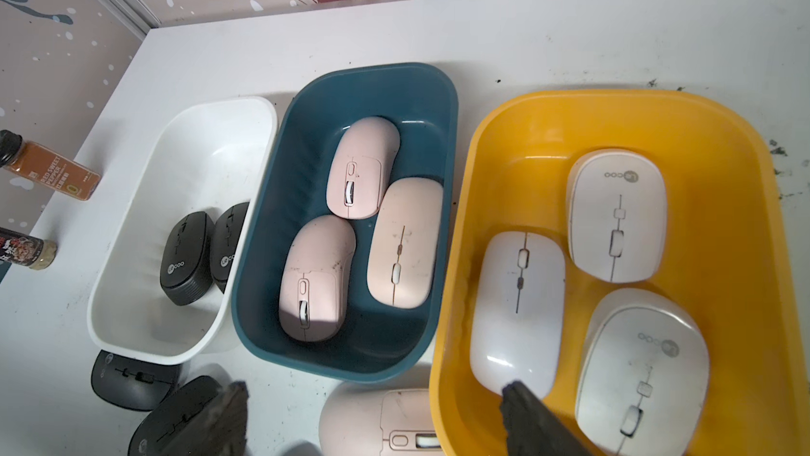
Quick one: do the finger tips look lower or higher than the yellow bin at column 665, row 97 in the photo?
lower
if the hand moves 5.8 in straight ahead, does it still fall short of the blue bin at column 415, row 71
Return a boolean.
true
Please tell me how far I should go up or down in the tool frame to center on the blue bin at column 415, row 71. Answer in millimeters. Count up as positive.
+65
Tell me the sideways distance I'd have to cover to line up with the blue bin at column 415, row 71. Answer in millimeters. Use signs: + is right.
+33
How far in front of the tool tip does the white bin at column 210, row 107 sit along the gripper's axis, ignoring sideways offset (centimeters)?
32.4
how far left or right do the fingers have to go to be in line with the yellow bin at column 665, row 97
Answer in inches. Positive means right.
+7.4
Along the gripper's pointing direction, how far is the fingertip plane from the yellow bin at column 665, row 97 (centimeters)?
15.8
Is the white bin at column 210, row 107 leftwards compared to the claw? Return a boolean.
true
